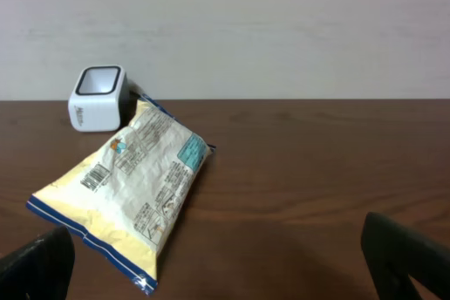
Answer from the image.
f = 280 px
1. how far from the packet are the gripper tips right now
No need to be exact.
19 cm
